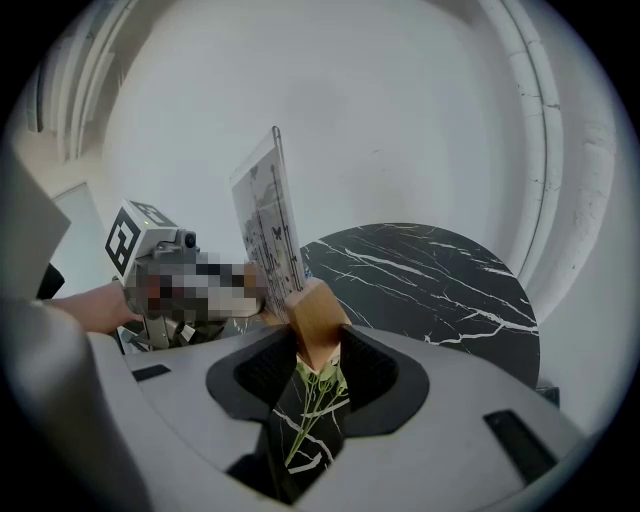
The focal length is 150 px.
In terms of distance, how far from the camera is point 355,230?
64.0cm

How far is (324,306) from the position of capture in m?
0.100

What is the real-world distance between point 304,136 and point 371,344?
0.655 m

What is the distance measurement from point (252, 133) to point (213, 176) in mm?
300

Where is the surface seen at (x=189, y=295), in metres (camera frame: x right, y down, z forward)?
(-0.113, 0.036, 0.105)

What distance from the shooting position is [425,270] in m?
0.329

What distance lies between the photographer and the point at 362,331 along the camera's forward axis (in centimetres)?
9.3

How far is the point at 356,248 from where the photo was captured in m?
0.521

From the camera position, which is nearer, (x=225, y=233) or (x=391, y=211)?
(x=391, y=211)

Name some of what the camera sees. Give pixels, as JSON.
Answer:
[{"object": "panel", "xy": [267, 225]}]

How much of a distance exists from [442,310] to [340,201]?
20.52 inches

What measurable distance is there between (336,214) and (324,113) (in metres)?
0.403

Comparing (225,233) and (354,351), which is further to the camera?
(225,233)

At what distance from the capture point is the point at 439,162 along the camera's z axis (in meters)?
0.429

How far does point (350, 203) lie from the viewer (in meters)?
0.607

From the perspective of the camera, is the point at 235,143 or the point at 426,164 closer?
the point at 426,164

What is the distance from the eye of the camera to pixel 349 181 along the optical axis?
55.9 cm

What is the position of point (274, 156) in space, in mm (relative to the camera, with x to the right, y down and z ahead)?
(-28, -59, 80)
